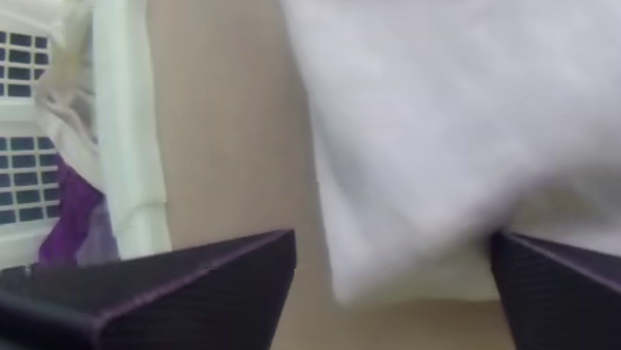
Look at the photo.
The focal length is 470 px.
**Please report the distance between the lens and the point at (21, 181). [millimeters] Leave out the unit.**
488

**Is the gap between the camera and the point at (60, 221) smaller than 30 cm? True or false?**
false

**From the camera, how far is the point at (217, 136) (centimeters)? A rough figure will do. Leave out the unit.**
18

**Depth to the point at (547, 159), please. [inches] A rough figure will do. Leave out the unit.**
4

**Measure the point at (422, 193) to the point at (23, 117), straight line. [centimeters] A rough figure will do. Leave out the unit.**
55

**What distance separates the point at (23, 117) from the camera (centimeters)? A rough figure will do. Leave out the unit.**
50

